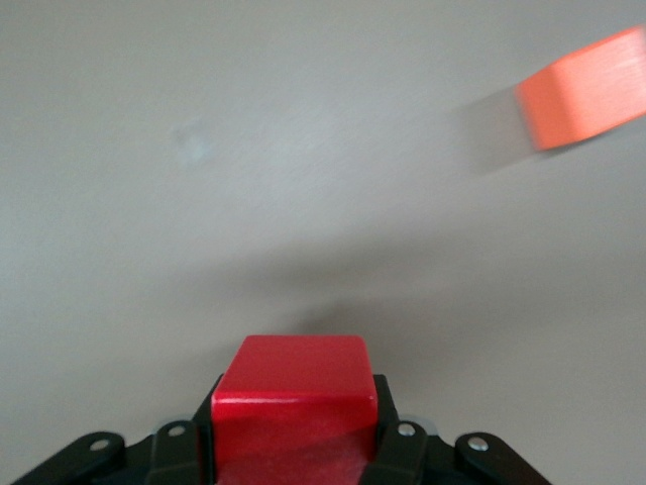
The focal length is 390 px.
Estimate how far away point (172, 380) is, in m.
0.286
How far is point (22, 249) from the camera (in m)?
0.274
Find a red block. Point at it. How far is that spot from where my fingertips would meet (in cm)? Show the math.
Where the fingertips would meet: pixel (301, 394), depth ≈ 16.4 cm
Red block: pixel (295, 398), depth ≈ 11.1 cm
Ahead = object depth - fingertip depth = 11.1 - 16.4 = -5.3 cm
Right of the fingertips ≈ 0.2 cm
Down from the fingertips ≈ -1.9 cm
Total distance = √(ahead² + right² + down²) = √((-5.3)² + 0.2² + (-1.9)²) = 5.6 cm
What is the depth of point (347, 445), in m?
0.113
